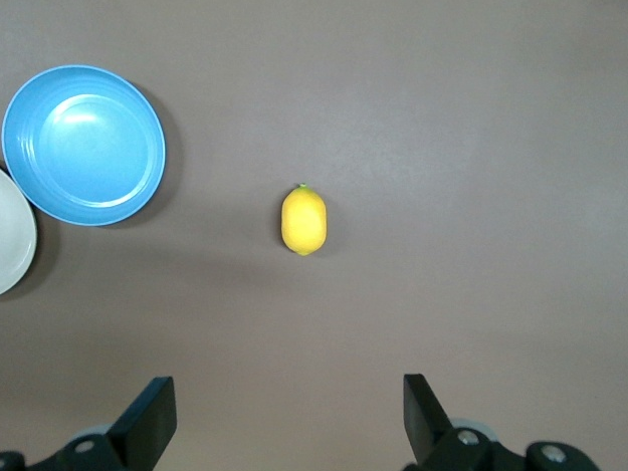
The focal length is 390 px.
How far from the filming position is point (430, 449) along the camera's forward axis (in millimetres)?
112

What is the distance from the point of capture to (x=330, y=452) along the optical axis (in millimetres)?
600

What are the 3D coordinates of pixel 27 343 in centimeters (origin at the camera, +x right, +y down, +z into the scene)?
(-40.7, 15.4, 54.7)

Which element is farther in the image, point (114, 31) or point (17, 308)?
point (17, 308)

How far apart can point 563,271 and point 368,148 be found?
349 millimetres

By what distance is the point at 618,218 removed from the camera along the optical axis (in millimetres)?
568

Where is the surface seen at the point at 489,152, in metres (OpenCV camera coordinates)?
(0.246, -0.117, 0.542)

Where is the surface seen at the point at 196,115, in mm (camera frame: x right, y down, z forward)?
(-155, -158, 514)

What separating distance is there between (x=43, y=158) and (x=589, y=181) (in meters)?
0.751

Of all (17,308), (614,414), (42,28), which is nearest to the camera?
(42,28)

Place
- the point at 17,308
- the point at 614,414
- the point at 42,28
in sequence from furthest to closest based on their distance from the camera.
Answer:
the point at 614,414 > the point at 17,308 > the point at 42,28

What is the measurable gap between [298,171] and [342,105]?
0.105 metres

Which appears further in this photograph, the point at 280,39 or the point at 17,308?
the point at 17,308

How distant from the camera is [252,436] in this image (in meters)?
0.589

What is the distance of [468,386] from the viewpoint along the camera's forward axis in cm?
59.6

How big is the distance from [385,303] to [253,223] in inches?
8.76

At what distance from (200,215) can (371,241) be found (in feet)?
0.788

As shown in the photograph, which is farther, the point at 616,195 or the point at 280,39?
the point at 616,195

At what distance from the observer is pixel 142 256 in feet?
1.764

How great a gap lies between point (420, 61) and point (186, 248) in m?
0.407

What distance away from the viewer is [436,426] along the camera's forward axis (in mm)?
113

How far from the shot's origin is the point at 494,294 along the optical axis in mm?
575

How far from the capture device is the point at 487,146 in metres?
0.541
